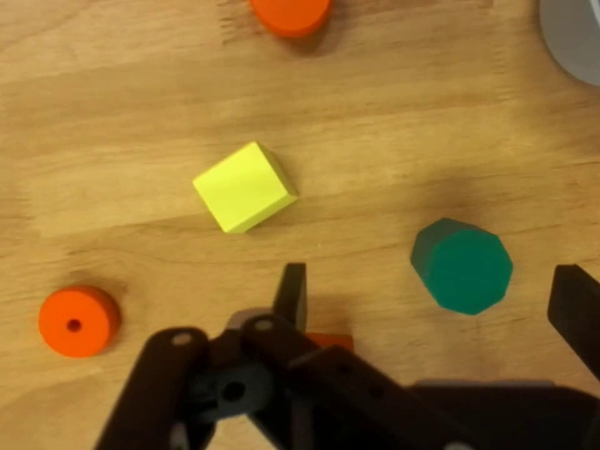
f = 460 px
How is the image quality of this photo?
The photo is brightly lit but slightly soft and grainy.
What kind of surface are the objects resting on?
They are resting on a light brown wooden surface with visible grain.
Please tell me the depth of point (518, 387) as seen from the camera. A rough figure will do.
Roughly 4 inches.
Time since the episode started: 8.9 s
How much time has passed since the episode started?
8.9 s
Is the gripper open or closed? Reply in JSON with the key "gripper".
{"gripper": "open"}
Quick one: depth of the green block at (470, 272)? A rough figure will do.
Looks like 8 inches.
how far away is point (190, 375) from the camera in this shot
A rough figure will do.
Estimated at 4 inches.
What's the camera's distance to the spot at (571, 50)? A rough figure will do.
7 inches or so.
